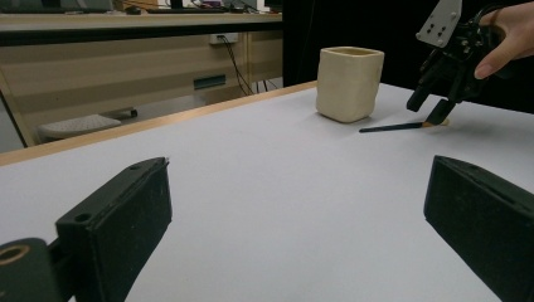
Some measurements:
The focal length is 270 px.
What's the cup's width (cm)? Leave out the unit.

9.9

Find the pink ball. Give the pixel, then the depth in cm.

not in this picture

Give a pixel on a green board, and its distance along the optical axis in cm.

not in frame

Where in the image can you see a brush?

column 394, row 127

